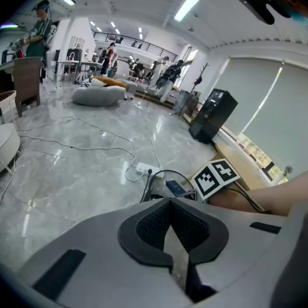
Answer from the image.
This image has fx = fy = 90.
depth from camera for pixel column 176, row 139
approximately 134.1 centimetres
Which is further off, pixel column 173, row 116 or pixel column 126, row 147?
pixel column 173, row 116
is the camera less than 100 centimetres away from the power strip at pixel column 142, row 172
yep
pixel column 172, row 74 further from lens than pixel column 249, row 179
yep
Give me the depth of pixel column 126, row 111.
approximately 150.7 centimetres
